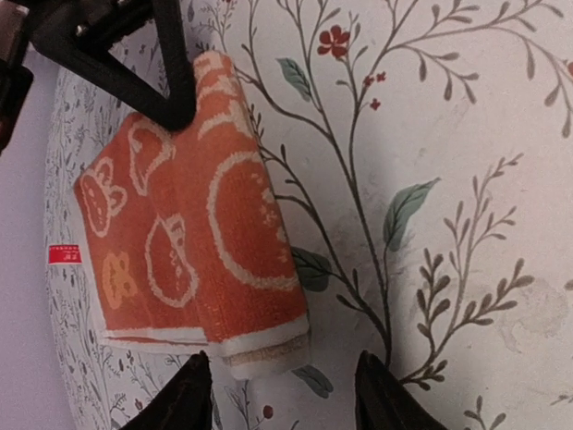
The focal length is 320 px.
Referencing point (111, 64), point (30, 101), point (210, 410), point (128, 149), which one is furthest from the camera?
point (30, 101)

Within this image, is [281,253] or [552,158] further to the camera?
[281,253]

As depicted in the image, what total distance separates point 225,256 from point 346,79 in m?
0.077

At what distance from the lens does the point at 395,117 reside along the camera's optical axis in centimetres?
9.7

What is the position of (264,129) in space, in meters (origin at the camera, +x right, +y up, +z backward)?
(-0.009, 0.036, -0.130)

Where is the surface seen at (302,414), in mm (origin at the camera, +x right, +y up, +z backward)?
(7, -84, -114)

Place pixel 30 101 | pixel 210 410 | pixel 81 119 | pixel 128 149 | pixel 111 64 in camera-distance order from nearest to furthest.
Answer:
1. pixel 210 410
2. pixel 111 64
3. pixel 128 149
4. pixel 81 119
5. pixel 30 101

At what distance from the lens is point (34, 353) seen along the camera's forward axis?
1.216 ft

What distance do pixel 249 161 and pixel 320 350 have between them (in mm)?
75

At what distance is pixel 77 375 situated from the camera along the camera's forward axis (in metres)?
0.315

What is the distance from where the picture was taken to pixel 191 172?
0.392 feet

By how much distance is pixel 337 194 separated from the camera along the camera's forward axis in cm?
10.9

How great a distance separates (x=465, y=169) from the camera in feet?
0.274

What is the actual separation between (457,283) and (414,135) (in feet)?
0.157

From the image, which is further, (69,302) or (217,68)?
(69,302)

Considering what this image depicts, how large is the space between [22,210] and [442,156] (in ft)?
1.881

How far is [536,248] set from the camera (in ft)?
0.229

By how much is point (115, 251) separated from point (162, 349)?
0.070 metres

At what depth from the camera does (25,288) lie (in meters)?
0.382

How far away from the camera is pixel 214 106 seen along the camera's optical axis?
0.117 m

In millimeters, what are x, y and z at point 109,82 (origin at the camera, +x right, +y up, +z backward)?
(-76, 56, -112)

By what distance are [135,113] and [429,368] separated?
6.93 inches

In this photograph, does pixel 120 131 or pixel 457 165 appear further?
pixel 120 131
